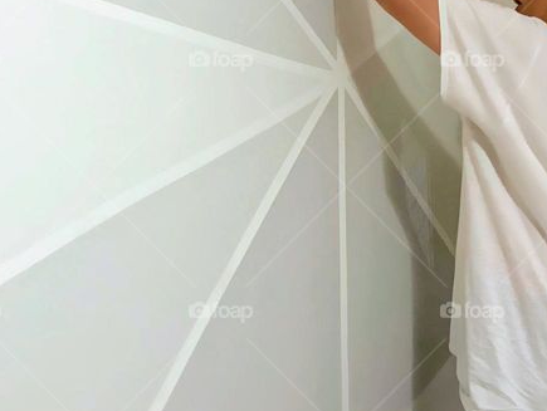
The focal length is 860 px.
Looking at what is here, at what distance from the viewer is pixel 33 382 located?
3.94ft

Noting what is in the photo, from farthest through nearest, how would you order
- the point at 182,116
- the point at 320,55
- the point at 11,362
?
the point at 320,55
the point at 182,116
the point at 11,362

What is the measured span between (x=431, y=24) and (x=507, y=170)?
0.31 meters

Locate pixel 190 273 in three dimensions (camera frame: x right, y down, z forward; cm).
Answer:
(-14, 11, 146)

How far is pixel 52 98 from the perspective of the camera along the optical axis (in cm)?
126

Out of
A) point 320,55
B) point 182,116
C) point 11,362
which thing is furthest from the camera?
point 320,55

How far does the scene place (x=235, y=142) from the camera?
1574 mm

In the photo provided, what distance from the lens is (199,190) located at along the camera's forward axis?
1.49 metres

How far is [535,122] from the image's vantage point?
160 centimetres

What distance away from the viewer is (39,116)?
1238 millimetres

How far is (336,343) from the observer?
5.87 feet

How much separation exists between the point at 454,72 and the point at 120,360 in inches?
31.4

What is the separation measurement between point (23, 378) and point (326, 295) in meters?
0.74

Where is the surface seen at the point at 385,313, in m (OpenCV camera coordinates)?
(0.24, 0.24, 1.95)

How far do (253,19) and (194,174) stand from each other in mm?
363

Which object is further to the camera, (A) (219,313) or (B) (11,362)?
(A) (219,313)

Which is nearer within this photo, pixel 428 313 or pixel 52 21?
pixel 52 21

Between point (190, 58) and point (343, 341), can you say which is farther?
point (343, 341)

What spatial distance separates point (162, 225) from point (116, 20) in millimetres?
347

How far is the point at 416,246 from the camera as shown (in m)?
2.09

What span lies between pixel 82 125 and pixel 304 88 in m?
0.59

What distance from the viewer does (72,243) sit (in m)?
1.27

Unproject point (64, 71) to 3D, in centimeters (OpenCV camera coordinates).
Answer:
(-32, -21, 128)
